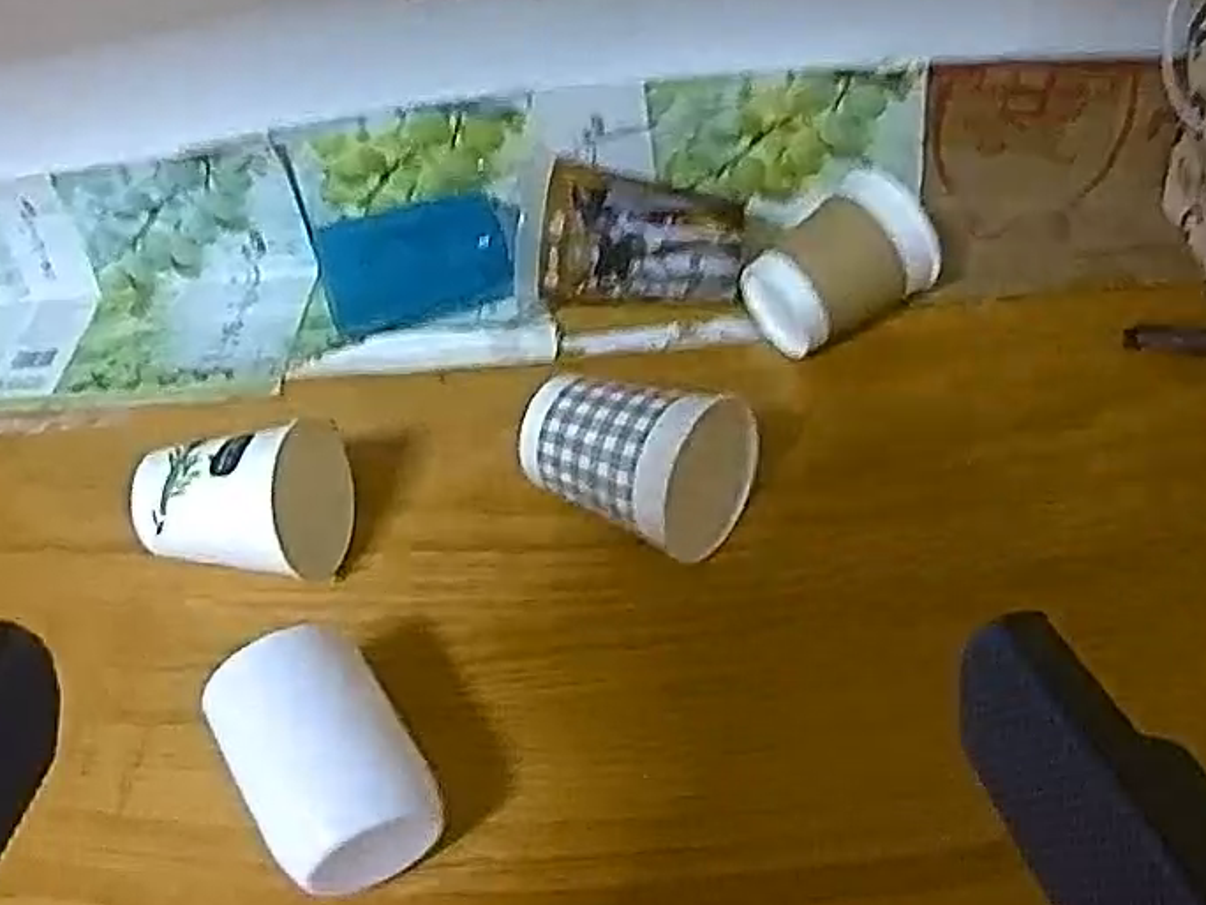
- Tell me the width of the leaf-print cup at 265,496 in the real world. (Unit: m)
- 0.058 m
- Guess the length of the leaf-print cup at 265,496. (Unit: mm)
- 101 mm
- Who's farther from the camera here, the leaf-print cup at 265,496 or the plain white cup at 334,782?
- the leaf-print cup
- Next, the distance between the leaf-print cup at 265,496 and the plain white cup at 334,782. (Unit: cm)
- 13.2 cm
